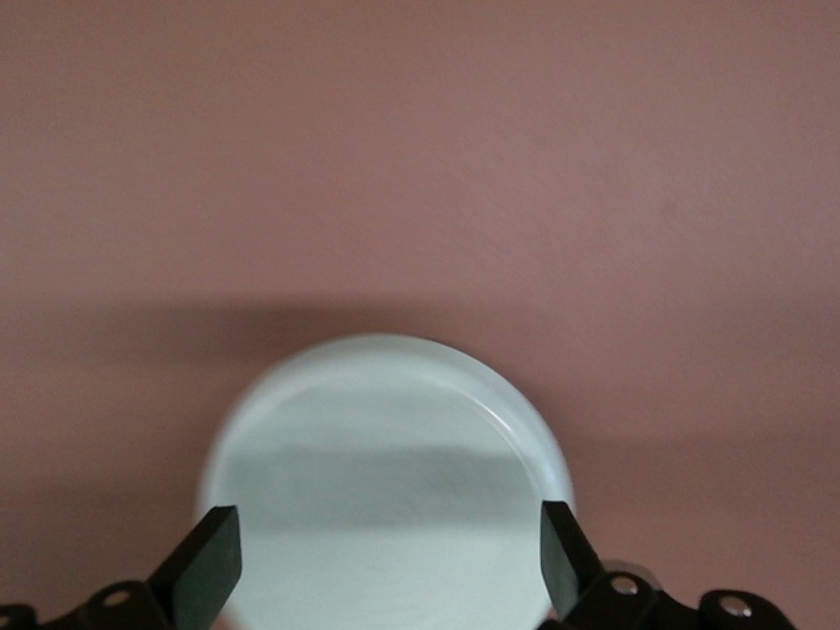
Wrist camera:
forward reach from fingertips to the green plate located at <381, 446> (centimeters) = 7.5
